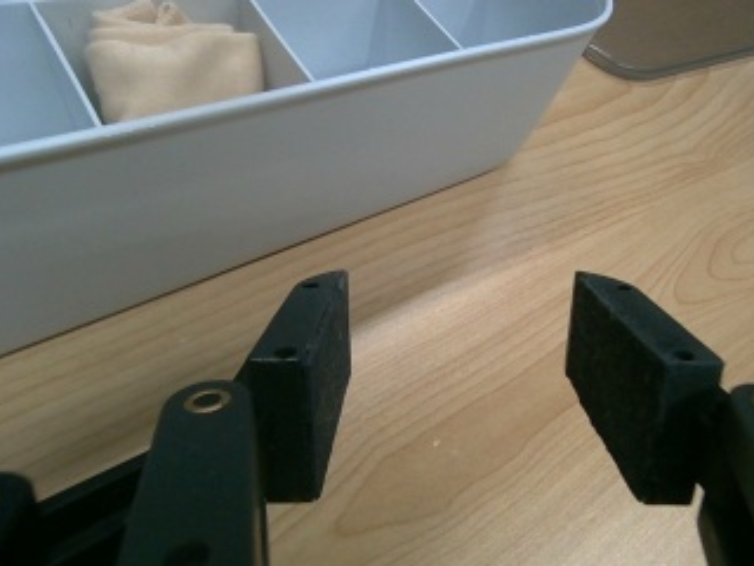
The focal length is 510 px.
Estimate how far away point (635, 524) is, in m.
0.17
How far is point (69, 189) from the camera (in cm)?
10.7
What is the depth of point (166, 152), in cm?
11.3
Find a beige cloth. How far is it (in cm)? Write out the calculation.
Position in the image: (170, 64)
Endpoints: (91, 69), (250, 35)
Size in pixels = √((250 - 91)² + (69 - 35)²) = 163 px
True size ≈ 4.9 cm
Depth = focal length × true size / size in pixels = 510 × 4.9 / 163 = 15.3 cm
